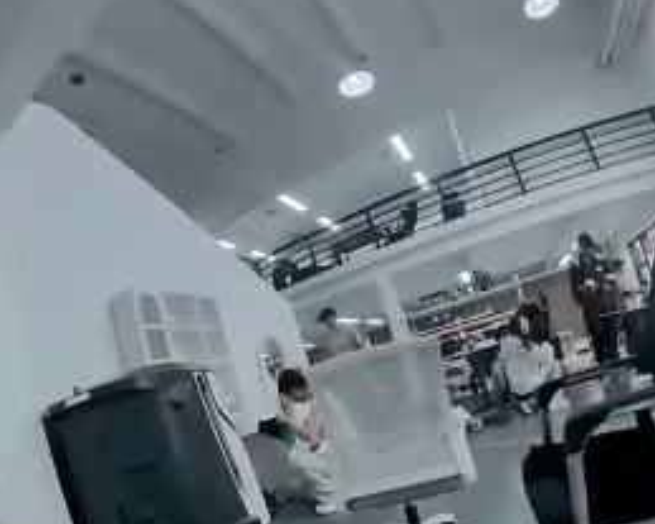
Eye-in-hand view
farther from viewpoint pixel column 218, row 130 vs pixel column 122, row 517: Pixel column 218, row 130.
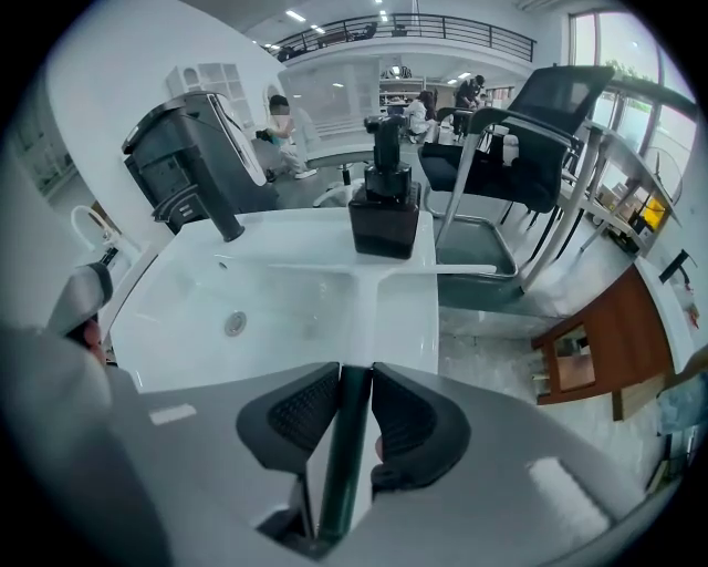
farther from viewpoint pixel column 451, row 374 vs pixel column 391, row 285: Pixel column 451, row 374.
